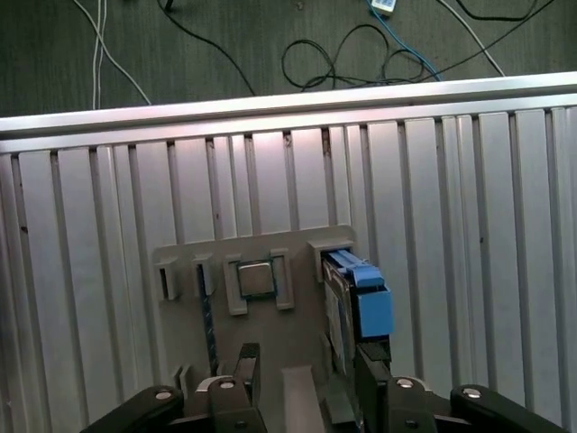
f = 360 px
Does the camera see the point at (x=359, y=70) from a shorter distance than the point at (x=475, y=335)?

no

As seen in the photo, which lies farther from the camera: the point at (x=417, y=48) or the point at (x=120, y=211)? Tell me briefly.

That's the point at (x=417, y=48).

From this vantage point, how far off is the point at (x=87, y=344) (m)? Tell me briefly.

0.371 metres.

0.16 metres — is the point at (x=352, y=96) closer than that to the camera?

no

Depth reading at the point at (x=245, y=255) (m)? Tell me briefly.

Estimated at 0.362 metres.

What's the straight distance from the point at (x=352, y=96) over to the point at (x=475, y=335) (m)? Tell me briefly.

Estimated: 0.287 metres.

